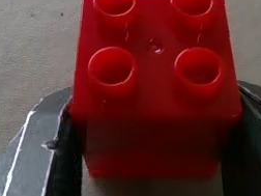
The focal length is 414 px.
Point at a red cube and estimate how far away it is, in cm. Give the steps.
Location: (153, 79)
Edge pixels: (75, 81), (236, 81)
Span in pixels = 236 - 75 = 161 px
Actual span ≈ 3.1 cm
Distance = focal length * actual span / span in pixels = 414 * 3.1 / 161 = 8.0 cm
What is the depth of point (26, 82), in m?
0.115
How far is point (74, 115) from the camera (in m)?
0.076
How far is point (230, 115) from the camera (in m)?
0.074
